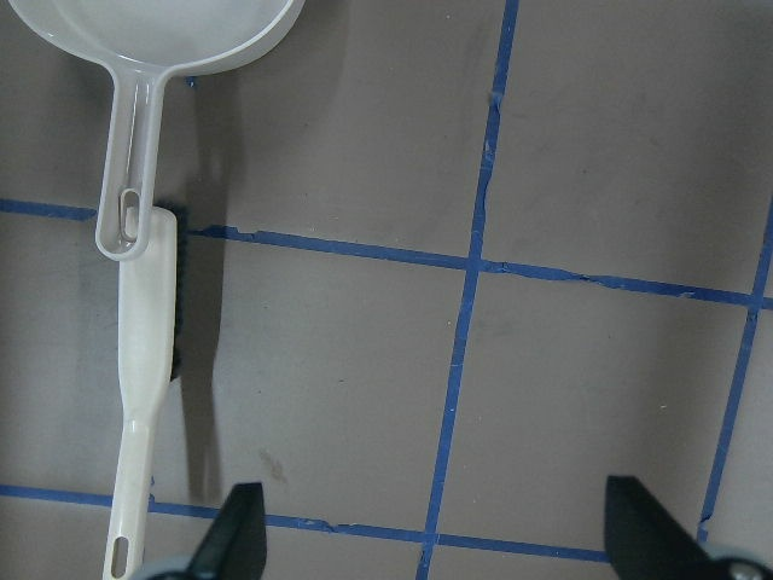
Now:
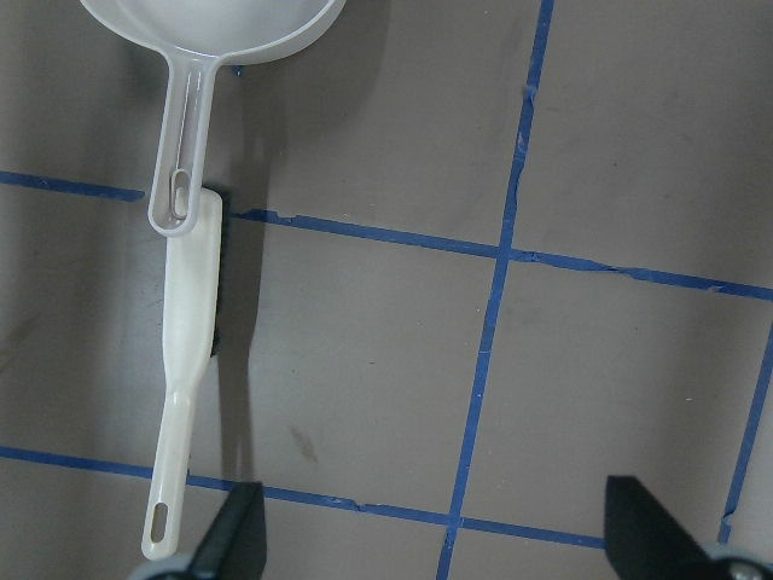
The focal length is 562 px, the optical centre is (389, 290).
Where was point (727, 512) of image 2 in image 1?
[704, 518]
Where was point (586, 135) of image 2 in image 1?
[553, 142]
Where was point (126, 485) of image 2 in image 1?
[87, 516]
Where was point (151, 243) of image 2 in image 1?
[105, 263]
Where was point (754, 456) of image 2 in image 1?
[729, 461]
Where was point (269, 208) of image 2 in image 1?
[229, 224]
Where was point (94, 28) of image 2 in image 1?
[36, 38]
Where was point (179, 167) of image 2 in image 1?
[128, 186]
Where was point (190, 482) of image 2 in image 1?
[156, 510]
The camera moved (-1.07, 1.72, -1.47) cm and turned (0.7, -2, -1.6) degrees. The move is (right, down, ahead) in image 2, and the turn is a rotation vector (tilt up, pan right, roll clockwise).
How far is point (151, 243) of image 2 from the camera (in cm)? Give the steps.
Same point in image 1: (105, 263)
Lens distortion: small
With the camera's turn undone = (105, 263) rotated by (-0.7, 2, 1.6) degrees = (130, 263)
Parallax in x = 130 - 151 = -21 px
Pixels from centre = 130 - 389 = -259 px
Depth = (focal length × move right - pixels from centre × move ahead) / parallax = (562 × (-1.07) - (-259) × (-1.47)) / (-21) = (-601.34 - 380.73) / (-21) = -982.07 / (-21) = 46.8 cm
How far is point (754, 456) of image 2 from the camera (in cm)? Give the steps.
Same point in image 1: (729, 461)
Lens distortion: small
With the camera's turn undone = (729, 461) rotated by (-0.7, 2, 1.6) degrees = (753, 482)
Parallax in y = 482 - 456 = 26 px
Pixels from centre = 482 - 290 = 192 px
Depth = (focal length × move down - pixels from centre × move ahead) / parallax = (562 × 1.72 - 192 × (-1.47)) / 26 = (966.64 - (-282.24)) / 26 = 1248.88 / 26 = 48.0 cm
